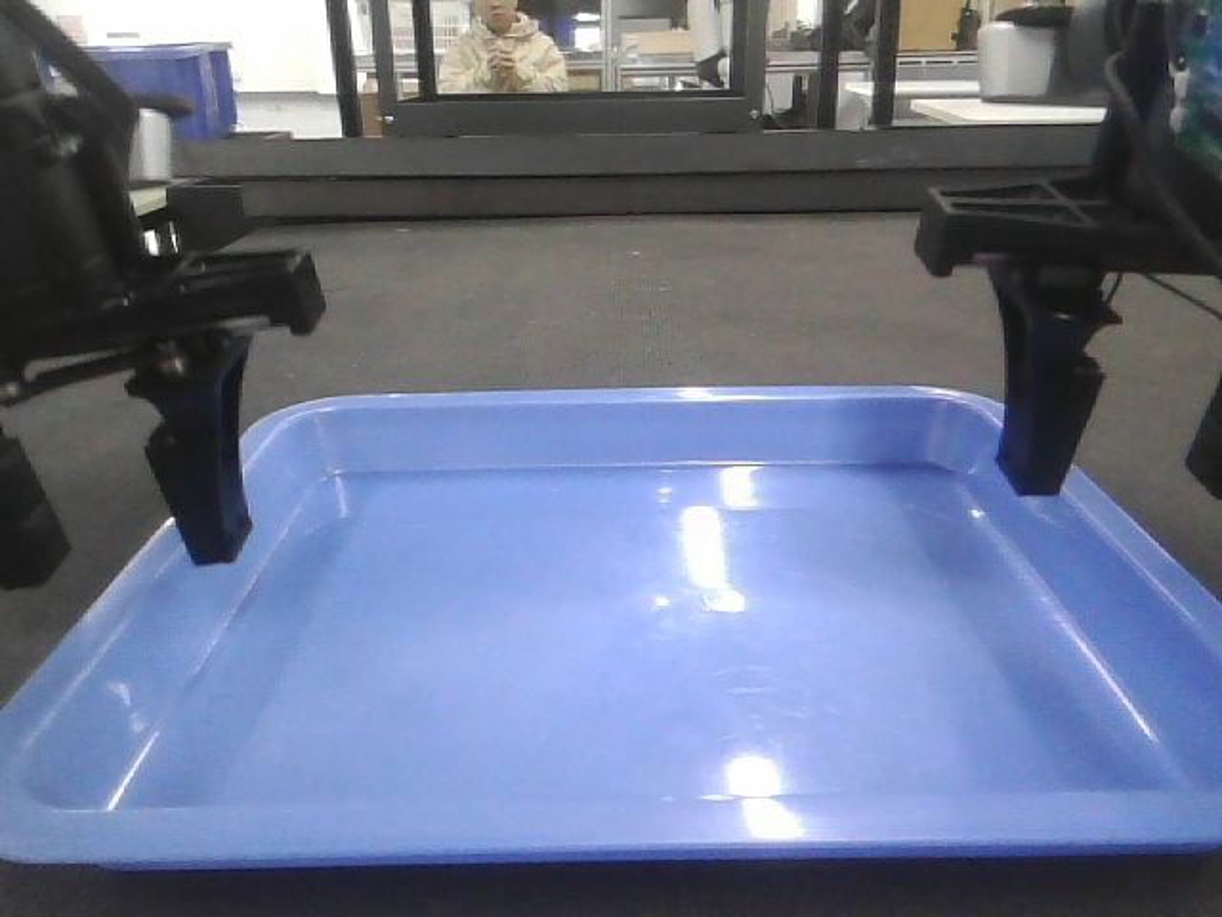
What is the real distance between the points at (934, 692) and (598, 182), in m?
0.789
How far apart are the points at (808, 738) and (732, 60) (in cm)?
196.7
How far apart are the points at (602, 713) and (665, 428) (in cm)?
17.6
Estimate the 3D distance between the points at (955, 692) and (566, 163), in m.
0.792
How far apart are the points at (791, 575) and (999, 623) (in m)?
0.072
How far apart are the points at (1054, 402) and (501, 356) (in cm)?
37.3
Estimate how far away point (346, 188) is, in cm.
99.0
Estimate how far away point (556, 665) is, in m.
0.300
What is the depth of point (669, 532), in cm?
37.6
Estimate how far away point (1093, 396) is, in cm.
27.8
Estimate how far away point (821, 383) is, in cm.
54.1
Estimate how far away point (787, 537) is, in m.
0.369
